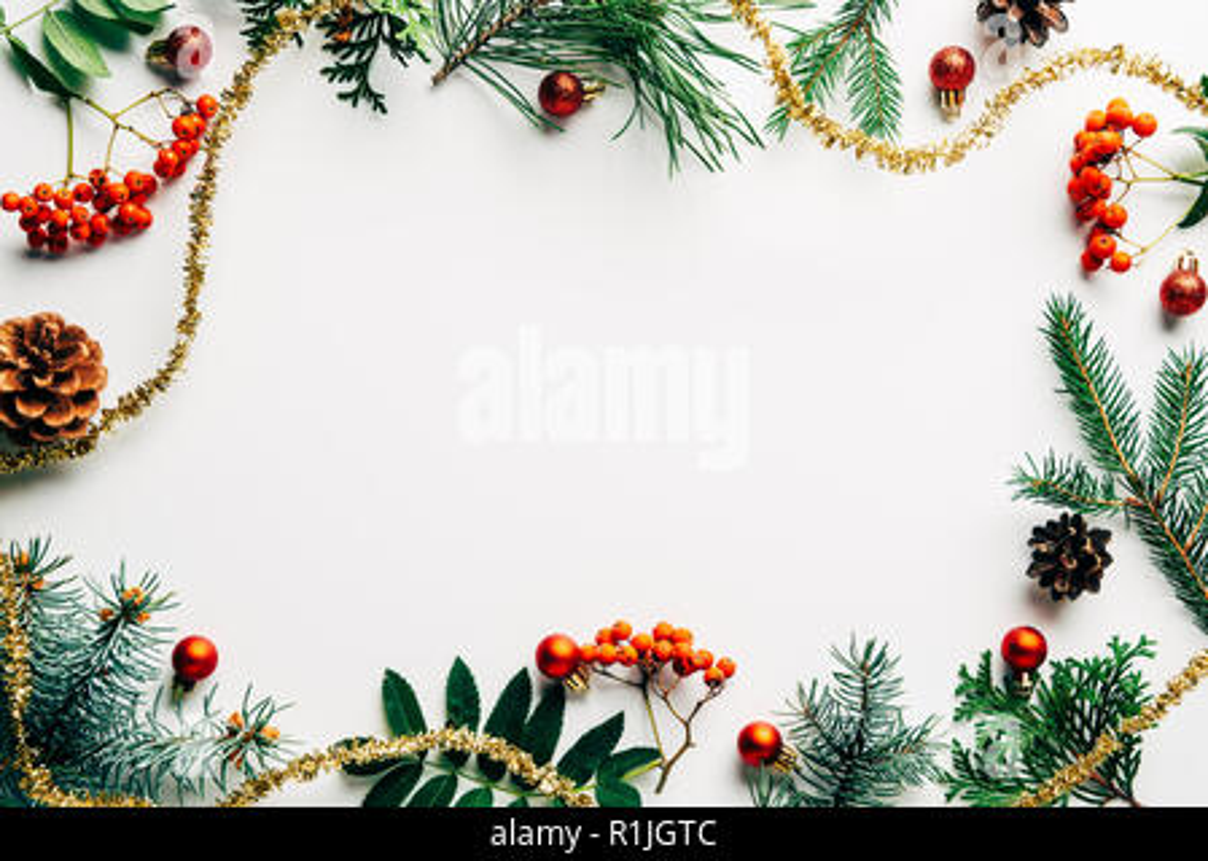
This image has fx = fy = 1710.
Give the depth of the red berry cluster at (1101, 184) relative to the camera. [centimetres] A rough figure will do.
~91 centimeters
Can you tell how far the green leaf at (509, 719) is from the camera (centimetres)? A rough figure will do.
~86 centimeters
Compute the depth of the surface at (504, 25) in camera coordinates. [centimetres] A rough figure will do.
~88 centimeters
